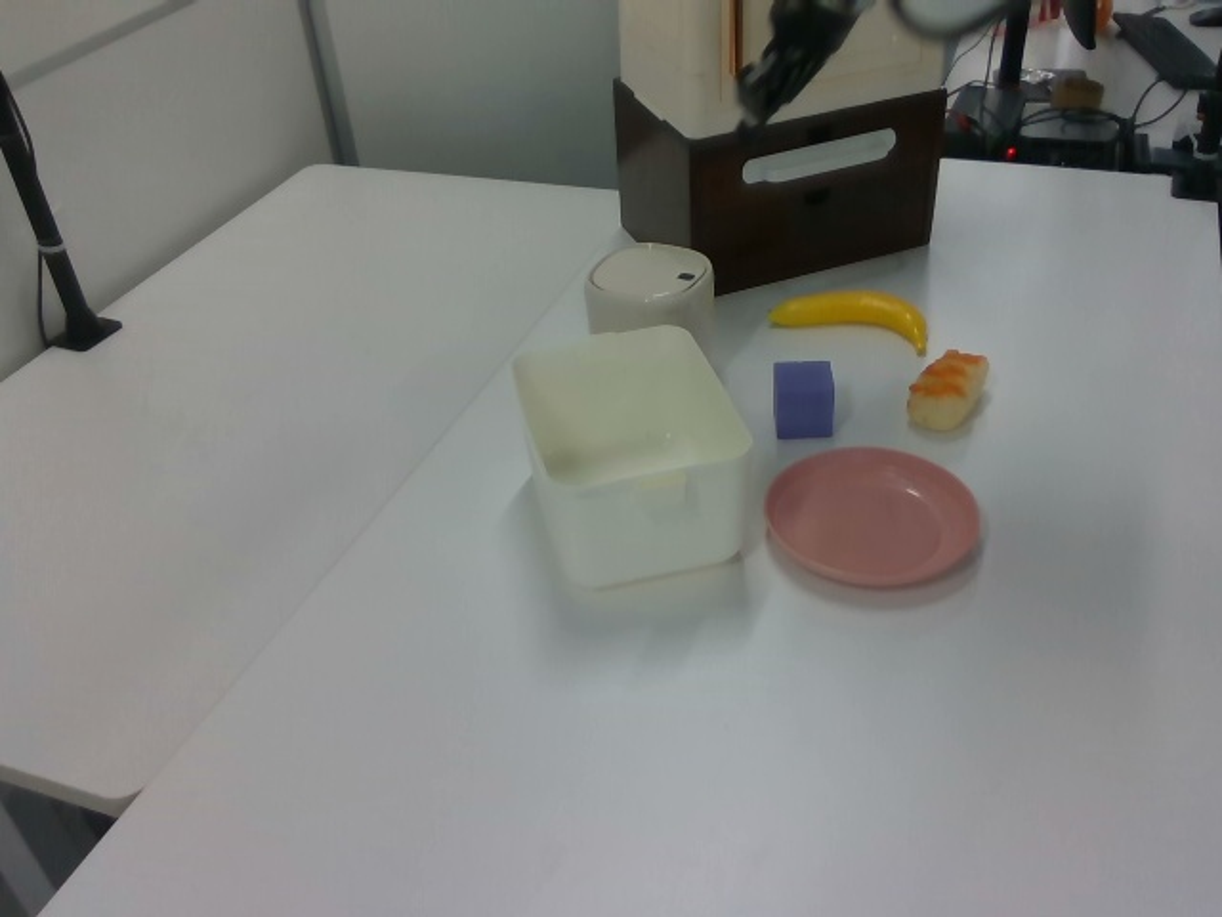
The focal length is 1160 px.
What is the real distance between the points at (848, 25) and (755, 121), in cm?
13.7
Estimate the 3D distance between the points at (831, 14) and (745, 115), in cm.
14.8
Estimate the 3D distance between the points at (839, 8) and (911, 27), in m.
0.141
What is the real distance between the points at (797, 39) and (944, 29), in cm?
18.1
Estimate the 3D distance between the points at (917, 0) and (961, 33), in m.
0.046
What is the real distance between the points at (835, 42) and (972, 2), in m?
0.196
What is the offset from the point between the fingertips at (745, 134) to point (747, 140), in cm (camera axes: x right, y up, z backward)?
0.1, -0.8, 0.7
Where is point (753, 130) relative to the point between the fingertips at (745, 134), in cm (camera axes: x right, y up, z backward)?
0.6, -0.1, 1.7
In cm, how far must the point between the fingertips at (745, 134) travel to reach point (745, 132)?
1.9
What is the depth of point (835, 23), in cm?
103.5
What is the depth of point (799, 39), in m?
1.050
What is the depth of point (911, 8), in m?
0.896
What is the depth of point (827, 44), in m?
1.054
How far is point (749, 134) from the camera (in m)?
1.165
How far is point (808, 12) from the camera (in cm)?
103.0
